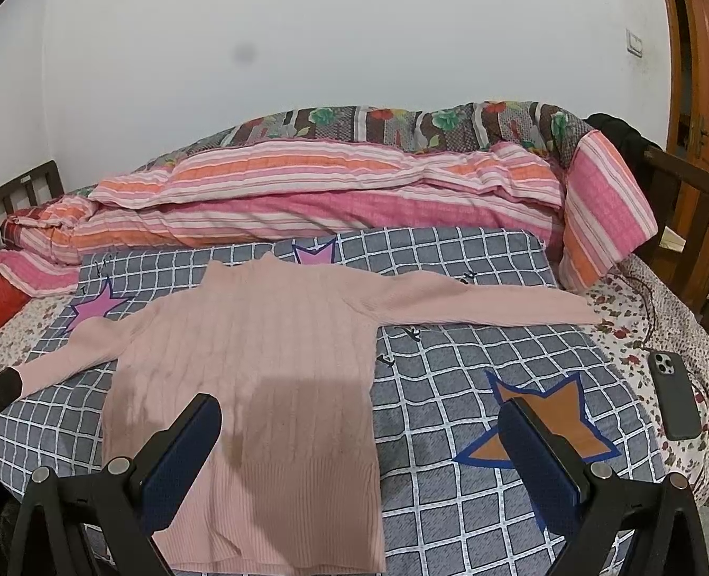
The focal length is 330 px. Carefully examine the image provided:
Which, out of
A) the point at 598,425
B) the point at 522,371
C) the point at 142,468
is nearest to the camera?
the point at 142,468

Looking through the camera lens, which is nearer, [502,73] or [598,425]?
[598,425]

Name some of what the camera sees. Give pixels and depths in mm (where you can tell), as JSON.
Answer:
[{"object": "dark phone", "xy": [674, 395]}, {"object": "bed", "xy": [634, 315], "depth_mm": 403}]

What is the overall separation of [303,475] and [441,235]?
44.2 cm

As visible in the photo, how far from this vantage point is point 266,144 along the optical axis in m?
0.618

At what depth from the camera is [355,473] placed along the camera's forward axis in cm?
25.0

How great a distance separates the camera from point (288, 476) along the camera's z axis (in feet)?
0.833

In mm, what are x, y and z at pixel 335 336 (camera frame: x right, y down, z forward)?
(-25, 62, 418)

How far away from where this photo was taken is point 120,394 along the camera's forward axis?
308mm

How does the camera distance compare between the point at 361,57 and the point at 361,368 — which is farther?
the point at 361,57

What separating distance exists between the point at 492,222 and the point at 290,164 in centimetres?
39.4

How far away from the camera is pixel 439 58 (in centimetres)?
62.5

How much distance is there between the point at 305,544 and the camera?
0.208 m

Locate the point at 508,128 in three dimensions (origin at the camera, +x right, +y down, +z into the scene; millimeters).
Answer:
(318, -338, 569)

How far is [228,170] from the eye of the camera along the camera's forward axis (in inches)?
23.12

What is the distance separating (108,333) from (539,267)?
74.5 centimetres

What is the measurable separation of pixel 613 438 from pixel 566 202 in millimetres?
451

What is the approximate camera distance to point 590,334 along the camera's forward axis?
1.317ft
